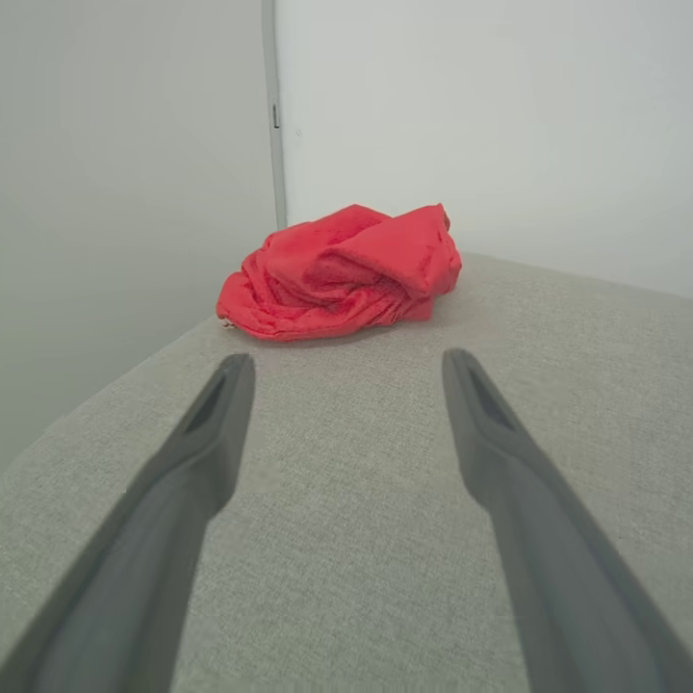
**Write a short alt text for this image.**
Gripper facing a bunched-up red cloth on a grey surface.

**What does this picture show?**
A crumpled piece of red fabric lies on a grey textured surface near pale walls, with two grey gripper fingers in the foreground.

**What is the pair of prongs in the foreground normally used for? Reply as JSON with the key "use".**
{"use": "gripping and picking up objects"}

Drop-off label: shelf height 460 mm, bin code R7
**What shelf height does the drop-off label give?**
460 mm

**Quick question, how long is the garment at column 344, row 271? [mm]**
196 millimeters

